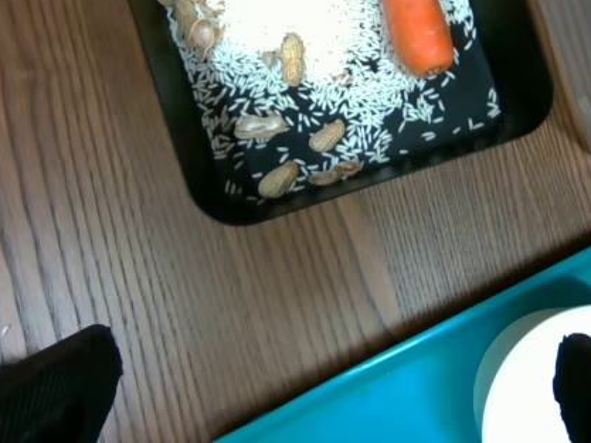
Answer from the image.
Input: Please check if the fingers are aligned to the carrot at <417, 26> within 4 cm.
Output: No
Input: From the TCP, which is closer: the black tray at <509, 38> or the white bowl at <515, 405>?
Output: The white bowl.
Input: What distance along the pointing axis separates the jaws from the carrot at <417, 26> (cm)?
Output: Estimated 17.7 cm.
